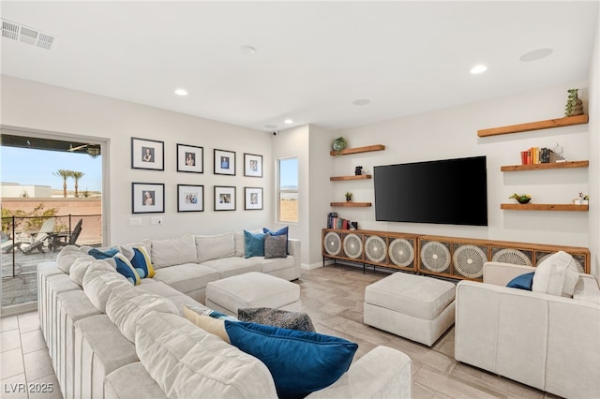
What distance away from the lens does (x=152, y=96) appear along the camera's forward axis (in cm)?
385

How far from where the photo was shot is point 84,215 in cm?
376

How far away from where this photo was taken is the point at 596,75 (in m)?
2.38

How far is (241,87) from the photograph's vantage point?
3564mm

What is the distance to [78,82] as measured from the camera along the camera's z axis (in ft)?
11.1

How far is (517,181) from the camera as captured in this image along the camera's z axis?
3811mm

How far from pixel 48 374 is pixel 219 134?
389cm

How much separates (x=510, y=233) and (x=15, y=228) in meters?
6.19

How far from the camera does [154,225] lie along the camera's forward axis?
427 centimetres

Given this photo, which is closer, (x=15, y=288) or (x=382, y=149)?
(x=15, y=288)

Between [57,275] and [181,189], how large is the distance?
2.46 meters

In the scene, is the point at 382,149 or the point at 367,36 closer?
the point at 367,36

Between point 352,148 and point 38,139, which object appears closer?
point 38,139

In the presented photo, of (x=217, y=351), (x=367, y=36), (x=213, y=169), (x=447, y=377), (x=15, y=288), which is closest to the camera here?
(x=217, y=351)

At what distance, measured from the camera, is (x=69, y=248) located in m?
2.66

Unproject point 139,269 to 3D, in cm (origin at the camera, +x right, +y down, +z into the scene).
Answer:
(-178, 77, 314)

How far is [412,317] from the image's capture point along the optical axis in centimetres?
256

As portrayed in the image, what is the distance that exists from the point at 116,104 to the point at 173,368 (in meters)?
4.15

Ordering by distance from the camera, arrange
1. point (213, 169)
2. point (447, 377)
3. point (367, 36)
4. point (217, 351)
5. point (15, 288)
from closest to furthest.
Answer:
point (217, 351), point (447, 377), point (367, 36), point (15, 288), point (213, 169)

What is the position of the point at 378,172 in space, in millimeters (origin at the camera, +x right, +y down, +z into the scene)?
(1377, -470, 5008)

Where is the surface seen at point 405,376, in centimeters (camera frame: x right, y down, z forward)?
(44, 74, 118)

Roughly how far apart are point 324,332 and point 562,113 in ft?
12.8

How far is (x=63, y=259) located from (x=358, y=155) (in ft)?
15.0
